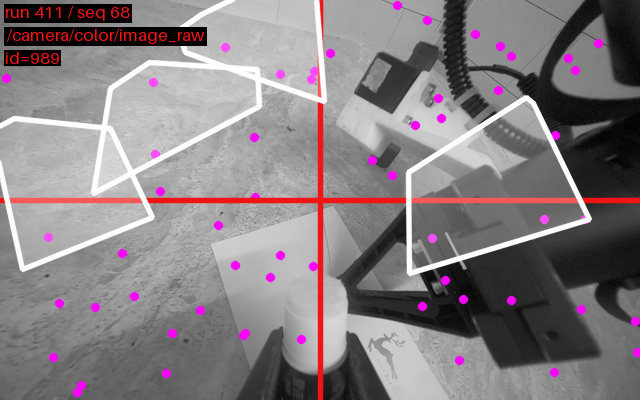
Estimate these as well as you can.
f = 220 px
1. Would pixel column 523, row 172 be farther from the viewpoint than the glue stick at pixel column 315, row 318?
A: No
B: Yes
B
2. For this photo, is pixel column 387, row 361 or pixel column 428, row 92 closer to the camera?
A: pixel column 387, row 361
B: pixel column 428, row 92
B
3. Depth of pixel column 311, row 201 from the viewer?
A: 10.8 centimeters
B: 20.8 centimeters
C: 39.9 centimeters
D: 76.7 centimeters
B
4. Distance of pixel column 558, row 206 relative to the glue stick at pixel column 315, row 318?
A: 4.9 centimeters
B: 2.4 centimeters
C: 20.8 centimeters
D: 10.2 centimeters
D
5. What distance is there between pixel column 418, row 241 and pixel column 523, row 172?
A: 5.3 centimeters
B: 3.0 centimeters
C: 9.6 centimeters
A
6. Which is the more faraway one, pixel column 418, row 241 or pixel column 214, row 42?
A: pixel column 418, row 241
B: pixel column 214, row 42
B
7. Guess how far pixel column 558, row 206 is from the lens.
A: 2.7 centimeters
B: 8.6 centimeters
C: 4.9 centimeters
B
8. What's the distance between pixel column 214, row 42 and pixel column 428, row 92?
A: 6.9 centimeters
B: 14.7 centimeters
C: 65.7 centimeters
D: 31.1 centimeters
D
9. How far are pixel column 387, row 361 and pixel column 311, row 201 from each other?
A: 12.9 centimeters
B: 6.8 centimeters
A
